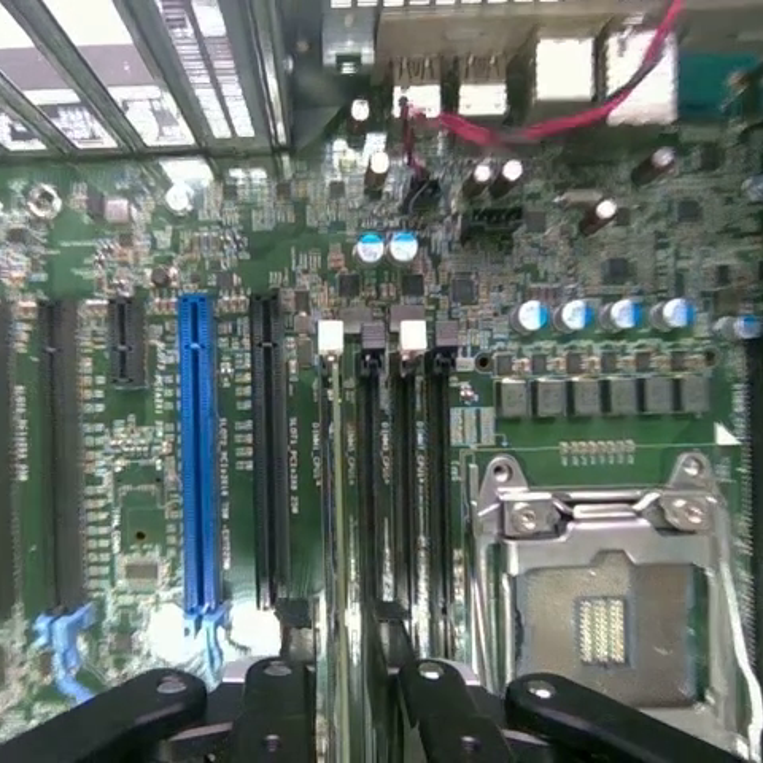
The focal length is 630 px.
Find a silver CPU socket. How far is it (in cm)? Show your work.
Position in the image: (596, 604)
Opposite edges: (471, 608), (737, 604)
Span in pixels = √((737 − 471)² + (608 − 604)²) = 266 px
Real span ≈ 7.7 cm
Depth = focal length × real span / span in pixels = 630 × 7.7 / 266 = 18.2 cm
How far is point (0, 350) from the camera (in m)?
0.183
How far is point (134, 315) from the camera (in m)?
0.177
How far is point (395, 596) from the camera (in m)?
0.182
